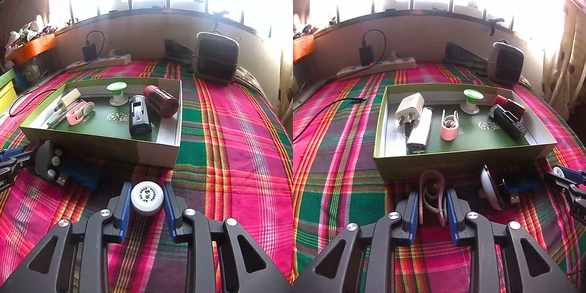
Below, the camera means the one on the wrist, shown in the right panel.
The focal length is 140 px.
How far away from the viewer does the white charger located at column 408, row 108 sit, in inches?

Around 7 in.

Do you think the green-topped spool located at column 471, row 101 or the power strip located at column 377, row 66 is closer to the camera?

The green-topped spool.

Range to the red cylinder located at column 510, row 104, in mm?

Around 214 mm.

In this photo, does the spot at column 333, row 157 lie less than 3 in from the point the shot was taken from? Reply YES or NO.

NO.

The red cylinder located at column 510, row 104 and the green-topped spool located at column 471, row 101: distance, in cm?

Around 7 cm.

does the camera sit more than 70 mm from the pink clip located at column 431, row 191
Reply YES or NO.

YES.

